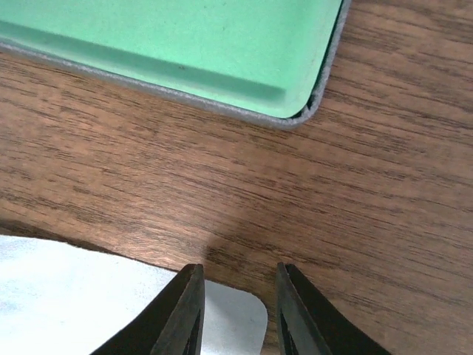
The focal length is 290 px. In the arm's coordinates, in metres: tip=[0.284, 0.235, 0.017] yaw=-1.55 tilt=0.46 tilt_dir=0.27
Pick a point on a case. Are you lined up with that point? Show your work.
Case: at (185, 44)
Spot straight below the gripper: (241, 276)
Offset right in the picture ≈ -0.018 m
Offset up in the picture ≈ 0.080 m
Picture right, in the arm's axes = (cos(yaw), sin(yaw)) = (cos(-1.55), sin(-1.55)) = (0.021, -1.000)
Picture up, in the arm's axes = (-sin(yaw), cos(yaw)) = (1.000, 0.021)
Move = offset right × picture right + offset up × picture up = -0.018 × (0.021, -1.000) + 0.080 × (1.000, 0.021) = (0.080, 0.020) m
Goal = tip + move = (0.284, 0.235) + (0.080, 0.020) = (0.364, 0.255) m
Distance to move = √(0.080² + 0.020²) = 0.082 m
Lined up (within 0.02 m)? 0.082 ≥ 0.02, so no
